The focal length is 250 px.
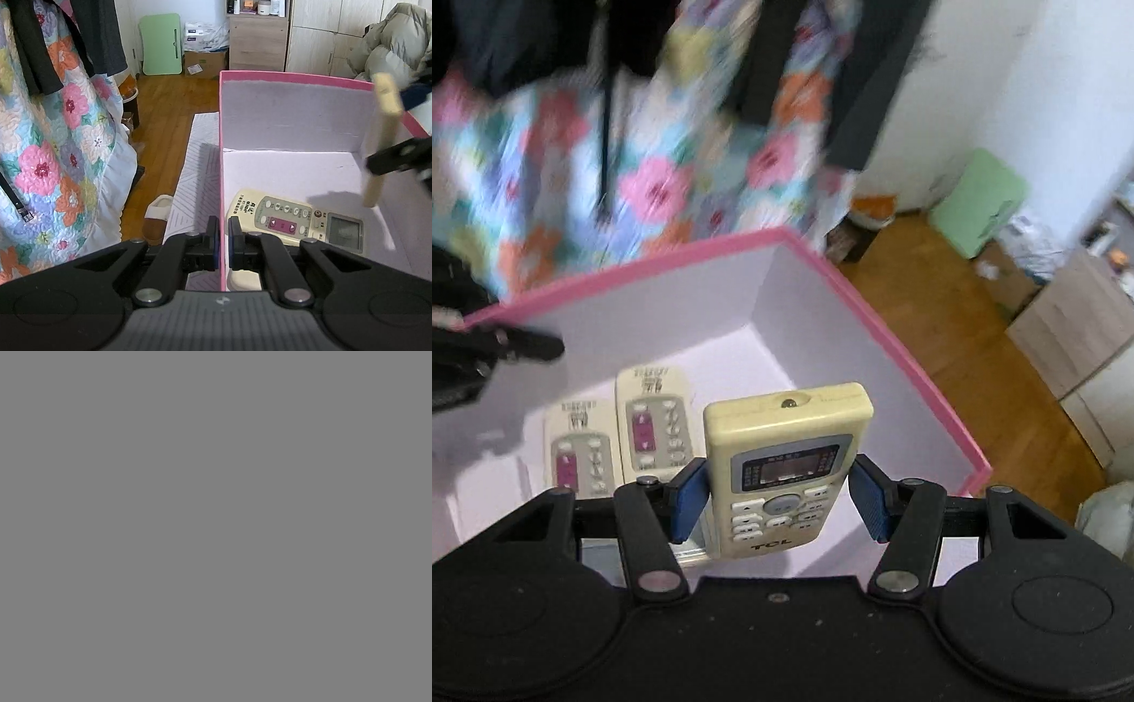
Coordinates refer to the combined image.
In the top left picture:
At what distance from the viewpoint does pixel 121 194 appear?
3.536 ft

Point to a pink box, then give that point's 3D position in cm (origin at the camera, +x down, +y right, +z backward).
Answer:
[293,77], at (-10.7, 8.5, -25.4)

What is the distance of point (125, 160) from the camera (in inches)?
42.14

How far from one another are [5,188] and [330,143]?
0.71 meters

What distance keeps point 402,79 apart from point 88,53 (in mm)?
1167

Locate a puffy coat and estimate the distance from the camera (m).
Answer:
[398,45], 0.727 m

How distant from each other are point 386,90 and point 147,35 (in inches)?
92.39

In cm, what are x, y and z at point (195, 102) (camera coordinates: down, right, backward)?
(-54.7, -15.7, -184.4)

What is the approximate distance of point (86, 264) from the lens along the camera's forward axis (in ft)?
0.23

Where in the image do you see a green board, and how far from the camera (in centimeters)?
(161, 45), 206.8 centimeters

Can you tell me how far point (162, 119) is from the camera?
1.69 metres

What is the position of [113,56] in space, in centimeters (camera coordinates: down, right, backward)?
(-35.4, -31.2, -65.4)

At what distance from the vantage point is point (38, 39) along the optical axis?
0.54 m

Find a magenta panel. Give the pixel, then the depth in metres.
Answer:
(283, 226), 0.226 metres

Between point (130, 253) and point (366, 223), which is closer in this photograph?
point (130, 253)

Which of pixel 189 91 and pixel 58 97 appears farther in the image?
pixel 189 91

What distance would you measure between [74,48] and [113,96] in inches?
12.39

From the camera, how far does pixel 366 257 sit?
212 mm

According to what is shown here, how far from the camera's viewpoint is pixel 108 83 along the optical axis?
966mm

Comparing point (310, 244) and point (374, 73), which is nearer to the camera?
point (310, 244)

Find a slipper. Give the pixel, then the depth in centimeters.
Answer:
[159,214], 108.0 centimeters

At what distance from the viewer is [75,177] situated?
78.6 cm
